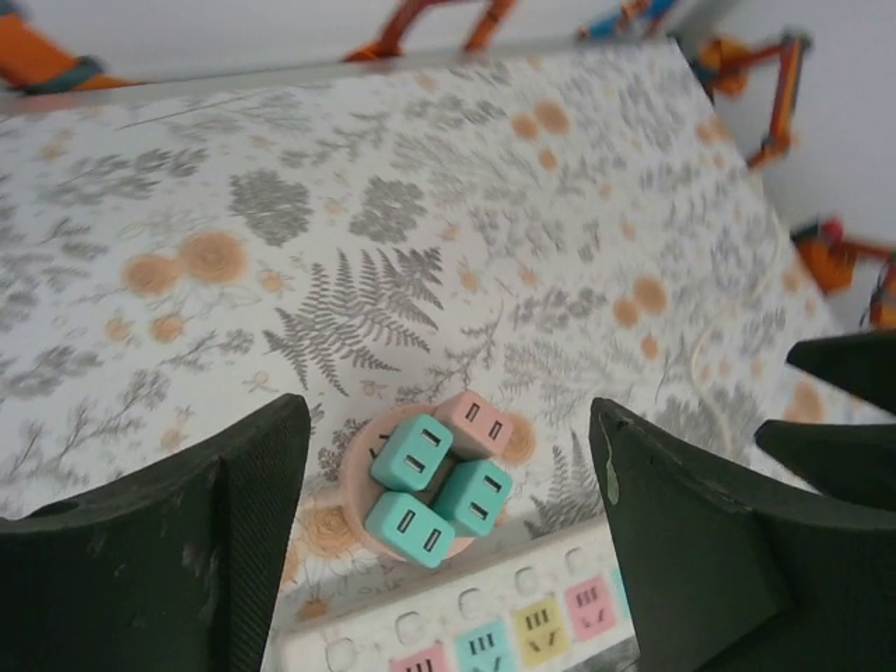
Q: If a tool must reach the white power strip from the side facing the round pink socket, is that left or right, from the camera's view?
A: left
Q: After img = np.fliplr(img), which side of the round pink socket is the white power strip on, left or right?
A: left
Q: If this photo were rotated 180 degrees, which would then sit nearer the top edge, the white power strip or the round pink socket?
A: the white power strip
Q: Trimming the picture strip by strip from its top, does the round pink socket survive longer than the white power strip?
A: no
